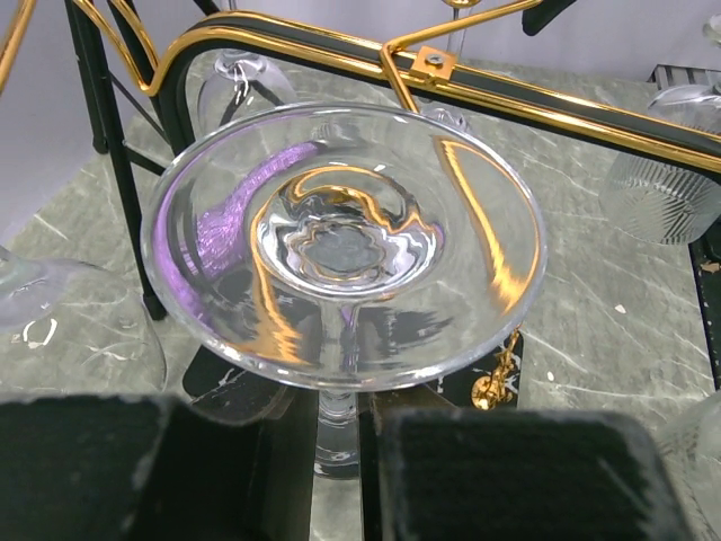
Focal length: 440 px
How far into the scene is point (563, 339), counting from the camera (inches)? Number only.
15.5
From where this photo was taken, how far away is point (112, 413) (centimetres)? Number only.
3.4
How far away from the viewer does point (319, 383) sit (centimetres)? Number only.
8.8
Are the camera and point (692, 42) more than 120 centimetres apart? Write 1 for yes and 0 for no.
0
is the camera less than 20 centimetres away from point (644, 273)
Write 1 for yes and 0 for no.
0
